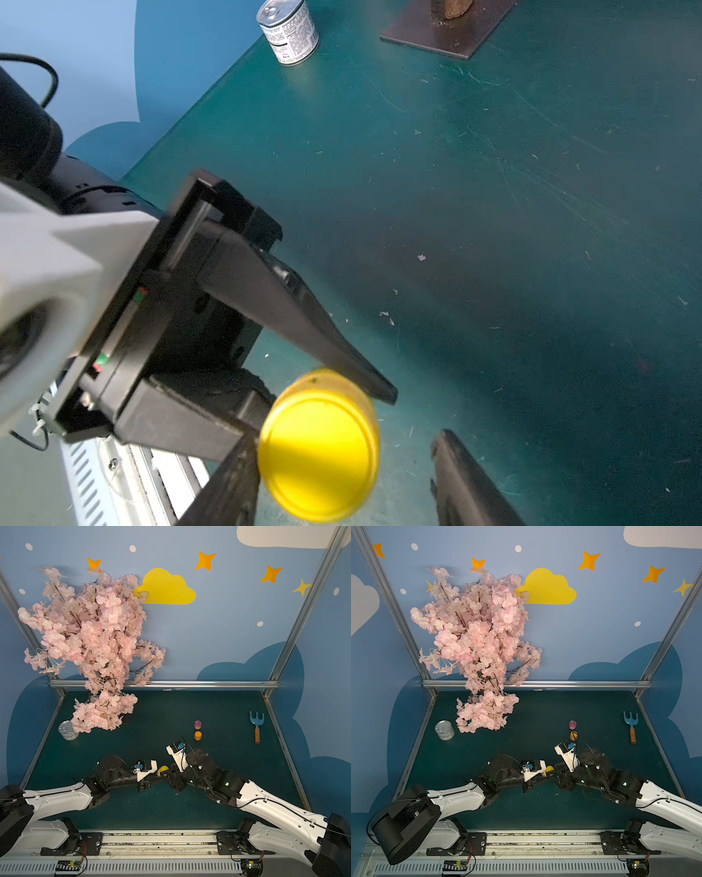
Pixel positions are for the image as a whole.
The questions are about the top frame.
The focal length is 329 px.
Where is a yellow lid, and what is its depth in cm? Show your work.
Pixel: (319, 446)
Endpoints: (267, 416), (375, 479)
Size in pixels = sqrt((375 - 267)^2 + (479 - 416)^2) = 125 px
True size: about 3.2 cm
Depth = focal length * true size / size in pixels = 329 * 3.2 / 125 = 8.4 cm
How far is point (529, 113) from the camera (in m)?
0.331
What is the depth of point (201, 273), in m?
0.120
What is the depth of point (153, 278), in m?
0.117
